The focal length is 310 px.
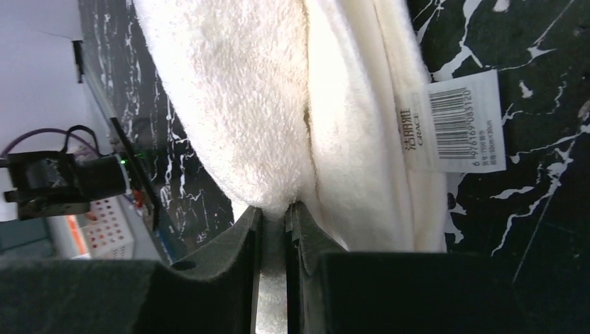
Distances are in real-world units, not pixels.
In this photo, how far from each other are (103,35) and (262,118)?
44.1 cm

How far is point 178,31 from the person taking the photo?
0.385 ft

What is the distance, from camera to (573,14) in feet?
0.264

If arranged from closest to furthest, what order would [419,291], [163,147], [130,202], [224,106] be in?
1. [419,291]
2. [224,106]
3. [163,147]
4. [130,202]

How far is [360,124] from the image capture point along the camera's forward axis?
0.109 metres

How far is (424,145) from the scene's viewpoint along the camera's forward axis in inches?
4.26

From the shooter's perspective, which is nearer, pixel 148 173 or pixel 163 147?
pixel 163 147

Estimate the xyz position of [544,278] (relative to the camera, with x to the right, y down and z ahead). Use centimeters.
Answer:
(8.1, 3.6, 9.8)

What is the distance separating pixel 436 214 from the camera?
110mm

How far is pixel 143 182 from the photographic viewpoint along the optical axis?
0.442 metres

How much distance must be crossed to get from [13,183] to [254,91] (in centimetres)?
40.2

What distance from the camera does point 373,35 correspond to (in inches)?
4.22

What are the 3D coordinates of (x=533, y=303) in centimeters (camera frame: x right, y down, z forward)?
(8.0, 4.6, 10.2)

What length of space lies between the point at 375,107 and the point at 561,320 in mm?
90

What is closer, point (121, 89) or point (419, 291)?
point (419, 291)

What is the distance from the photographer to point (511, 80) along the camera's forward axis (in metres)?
0.093

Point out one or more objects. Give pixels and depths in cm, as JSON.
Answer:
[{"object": "white towel", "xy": [233, 90], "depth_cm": 12.3}, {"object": "tag", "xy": [454, 122], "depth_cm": 10.1}]

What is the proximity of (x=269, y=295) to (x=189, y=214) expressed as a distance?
0.736 ft
